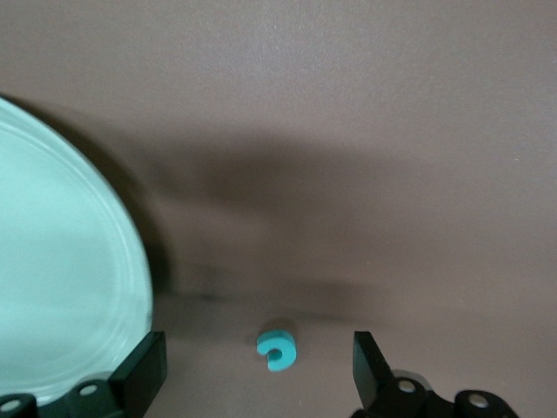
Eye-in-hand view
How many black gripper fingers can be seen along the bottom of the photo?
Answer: Two gripper fingers
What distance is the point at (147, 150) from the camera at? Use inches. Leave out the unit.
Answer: 6.7
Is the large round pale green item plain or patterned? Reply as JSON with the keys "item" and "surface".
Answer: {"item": "large round pale green item", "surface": "plain"}
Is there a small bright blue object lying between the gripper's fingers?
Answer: Yes, there is
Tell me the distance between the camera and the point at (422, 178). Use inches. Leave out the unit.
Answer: 7.1
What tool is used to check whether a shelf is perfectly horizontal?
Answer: A spirit level
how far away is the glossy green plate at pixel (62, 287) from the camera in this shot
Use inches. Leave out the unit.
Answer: 7.3
